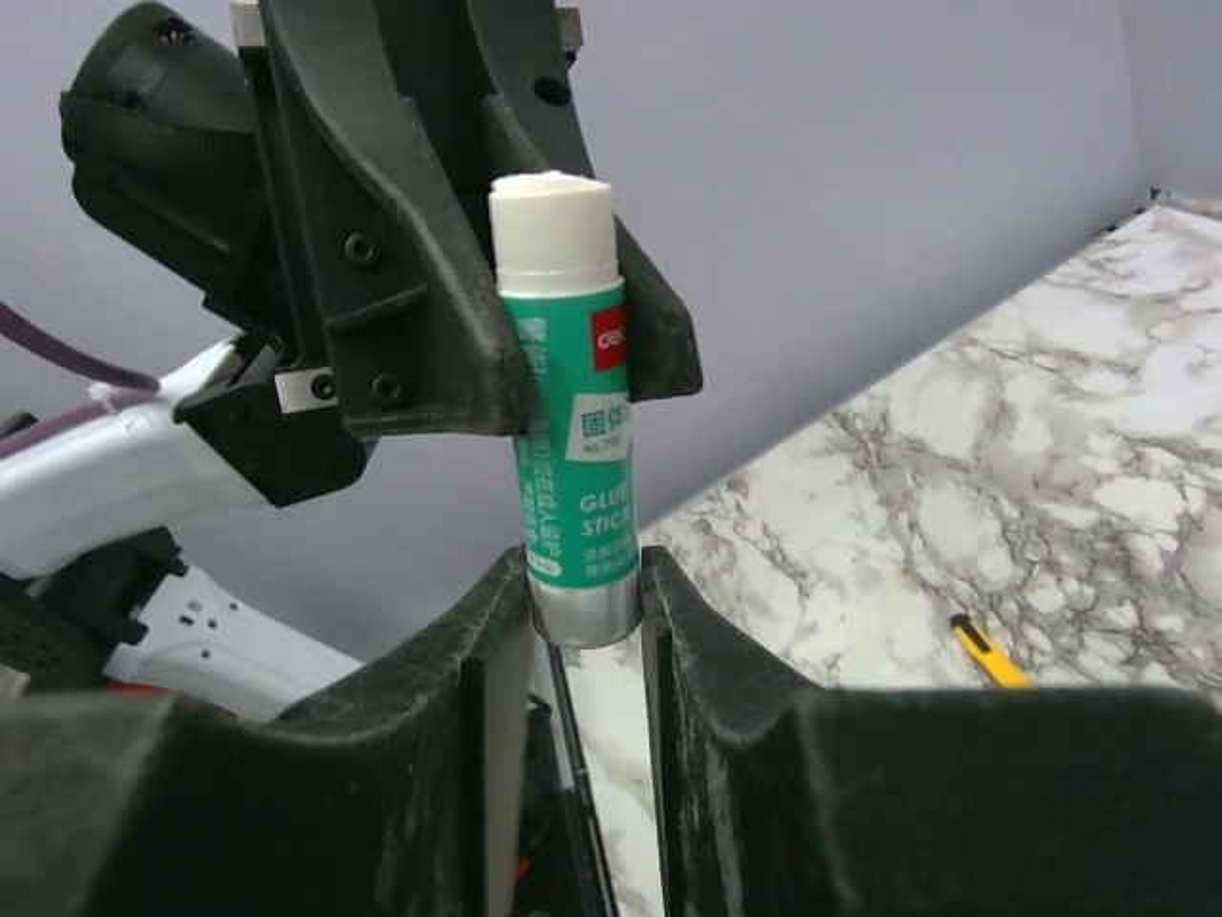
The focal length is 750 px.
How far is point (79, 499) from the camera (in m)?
0.34
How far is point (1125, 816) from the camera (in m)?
0.03
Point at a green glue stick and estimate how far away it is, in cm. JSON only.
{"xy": [554, 218], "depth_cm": 9.9}
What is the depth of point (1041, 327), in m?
0.68
